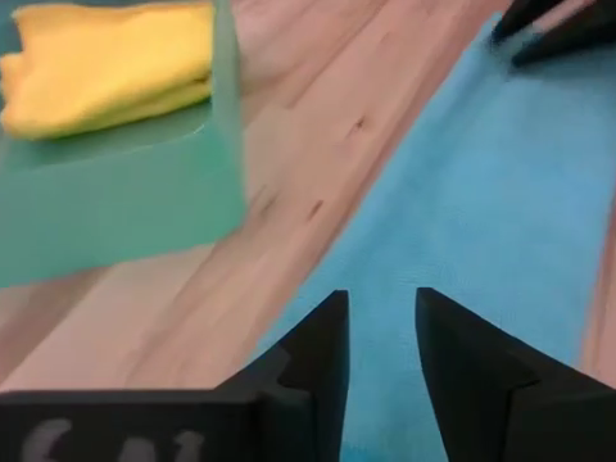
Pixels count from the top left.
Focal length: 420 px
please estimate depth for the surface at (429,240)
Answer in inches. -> ~7.7 in
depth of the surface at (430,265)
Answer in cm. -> ~18.6 cm
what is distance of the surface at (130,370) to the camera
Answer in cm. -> ~18.1 cm
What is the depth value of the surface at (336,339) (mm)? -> ~77 mm
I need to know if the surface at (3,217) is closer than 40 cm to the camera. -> yes
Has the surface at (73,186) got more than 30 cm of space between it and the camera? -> no
